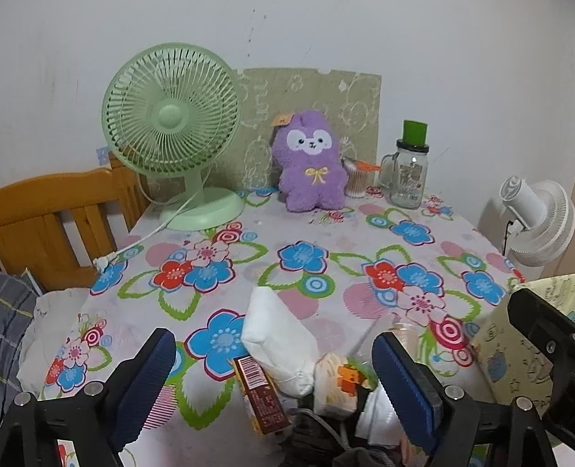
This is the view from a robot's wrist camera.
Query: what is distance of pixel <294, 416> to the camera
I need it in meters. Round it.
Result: 0.18 m.
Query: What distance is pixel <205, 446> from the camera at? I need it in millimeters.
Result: 173 mm.
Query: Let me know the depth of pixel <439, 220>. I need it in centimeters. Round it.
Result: 53 cm.
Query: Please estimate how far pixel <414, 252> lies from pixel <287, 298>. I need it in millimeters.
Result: 231 mm.
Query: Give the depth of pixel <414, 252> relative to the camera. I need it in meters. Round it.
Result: 0.42 m.
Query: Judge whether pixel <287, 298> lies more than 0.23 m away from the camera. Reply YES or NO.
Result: YES.
